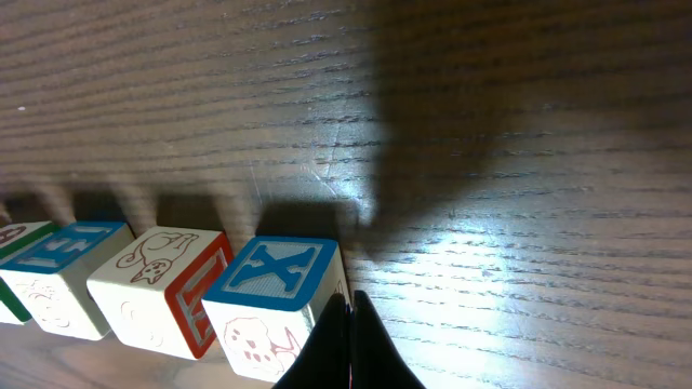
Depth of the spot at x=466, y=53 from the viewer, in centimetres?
7.2cm
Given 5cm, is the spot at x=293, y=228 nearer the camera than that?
no
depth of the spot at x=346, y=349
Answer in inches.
2.9in
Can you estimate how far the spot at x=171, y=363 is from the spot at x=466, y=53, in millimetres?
194mm
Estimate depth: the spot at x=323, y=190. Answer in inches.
3.9in
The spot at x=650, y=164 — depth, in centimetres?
7.2cm
